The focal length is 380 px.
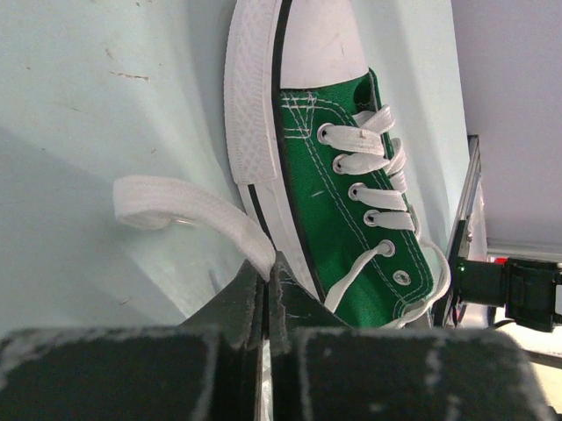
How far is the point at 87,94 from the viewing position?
11.9 centimetres

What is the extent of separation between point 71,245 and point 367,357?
11.1cm

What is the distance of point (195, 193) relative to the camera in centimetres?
12.3

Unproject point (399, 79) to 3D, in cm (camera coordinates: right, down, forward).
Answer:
(11.3, -12.6, 36.2)

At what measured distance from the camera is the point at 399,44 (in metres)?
0.359

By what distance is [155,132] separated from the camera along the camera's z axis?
5.53 inches

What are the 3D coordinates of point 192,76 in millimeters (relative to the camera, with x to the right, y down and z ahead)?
(-36, -55, 155)

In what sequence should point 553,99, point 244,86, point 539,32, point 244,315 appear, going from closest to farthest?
point 244,315, point 244,86, point 539,32, point 553,99

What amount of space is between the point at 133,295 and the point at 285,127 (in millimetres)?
89

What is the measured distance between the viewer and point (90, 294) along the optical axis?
12.1 centimetres

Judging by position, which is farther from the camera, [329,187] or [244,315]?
[329,187]

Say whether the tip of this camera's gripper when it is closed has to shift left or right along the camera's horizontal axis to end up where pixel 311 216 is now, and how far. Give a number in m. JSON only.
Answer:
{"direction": "right", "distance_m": 0.020}

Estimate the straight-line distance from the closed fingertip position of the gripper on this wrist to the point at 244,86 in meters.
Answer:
0.070

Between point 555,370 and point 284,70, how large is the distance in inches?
194.13

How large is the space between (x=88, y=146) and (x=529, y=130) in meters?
0.766

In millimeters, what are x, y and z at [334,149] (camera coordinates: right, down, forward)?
(24, -28, 171)

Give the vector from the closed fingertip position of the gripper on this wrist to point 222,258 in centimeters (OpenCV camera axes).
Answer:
(-2.1, 0.4, 2.3)

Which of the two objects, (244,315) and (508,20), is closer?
(244,315)

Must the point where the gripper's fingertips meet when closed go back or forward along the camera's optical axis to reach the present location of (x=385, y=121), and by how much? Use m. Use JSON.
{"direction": "forward", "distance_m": 0.034}

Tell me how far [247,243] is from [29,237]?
0.064m

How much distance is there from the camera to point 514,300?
49.8cm

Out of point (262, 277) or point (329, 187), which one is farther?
point (329, 187)

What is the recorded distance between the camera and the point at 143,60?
135mm

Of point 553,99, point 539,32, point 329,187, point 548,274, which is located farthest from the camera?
point 553,99

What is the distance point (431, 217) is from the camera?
0.478 meters

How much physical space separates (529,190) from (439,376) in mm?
881

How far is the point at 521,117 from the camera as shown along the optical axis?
2.200 feet
